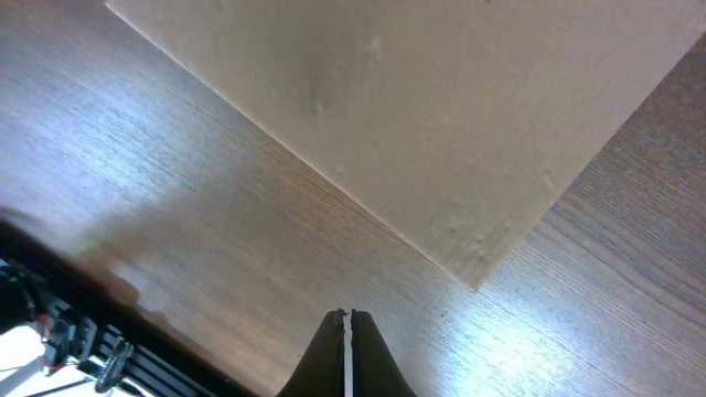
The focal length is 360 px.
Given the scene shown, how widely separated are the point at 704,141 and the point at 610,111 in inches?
5.63

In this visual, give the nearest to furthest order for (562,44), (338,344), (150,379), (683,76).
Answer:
(338,344) → (562,44) → (683,76) → (150,379)

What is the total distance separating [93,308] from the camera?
15.24 inches

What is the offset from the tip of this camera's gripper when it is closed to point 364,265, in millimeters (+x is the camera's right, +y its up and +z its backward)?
(13, -23, -211)

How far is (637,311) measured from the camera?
0.263m

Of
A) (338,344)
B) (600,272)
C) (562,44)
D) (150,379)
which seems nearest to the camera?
(338,344)

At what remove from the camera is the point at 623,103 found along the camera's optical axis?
14.1cm

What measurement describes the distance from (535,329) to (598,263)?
0.071m

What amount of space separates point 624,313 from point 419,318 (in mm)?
153

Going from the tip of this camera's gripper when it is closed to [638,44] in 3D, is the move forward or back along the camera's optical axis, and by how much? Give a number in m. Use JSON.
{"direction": "forward", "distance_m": 0.040}

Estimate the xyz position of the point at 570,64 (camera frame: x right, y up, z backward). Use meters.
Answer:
(0.088, 0.053, -0.142)

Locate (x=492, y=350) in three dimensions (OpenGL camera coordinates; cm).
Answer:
(12.1, -12.9, -30.0)

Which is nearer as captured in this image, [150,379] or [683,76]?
[683,76]

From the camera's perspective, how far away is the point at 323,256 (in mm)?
313

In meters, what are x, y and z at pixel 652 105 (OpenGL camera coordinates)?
(0.192, 0.058, -0.225)

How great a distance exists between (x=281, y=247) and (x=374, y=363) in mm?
265

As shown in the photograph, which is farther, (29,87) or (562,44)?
(29,87)

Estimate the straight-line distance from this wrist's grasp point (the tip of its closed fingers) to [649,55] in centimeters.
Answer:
15.1

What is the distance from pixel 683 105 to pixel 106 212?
48.0cm

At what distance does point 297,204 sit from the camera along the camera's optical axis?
304 millimetres

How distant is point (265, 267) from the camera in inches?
13.04

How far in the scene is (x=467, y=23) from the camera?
14.7cm

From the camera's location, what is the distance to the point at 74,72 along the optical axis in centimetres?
31.9

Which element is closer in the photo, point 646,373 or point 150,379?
point 646,373

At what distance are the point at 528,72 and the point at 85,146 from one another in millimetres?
381

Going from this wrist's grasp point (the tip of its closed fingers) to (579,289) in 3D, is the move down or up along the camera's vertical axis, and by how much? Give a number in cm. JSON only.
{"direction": "down", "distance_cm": 3.5}

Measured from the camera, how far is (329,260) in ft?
1.027
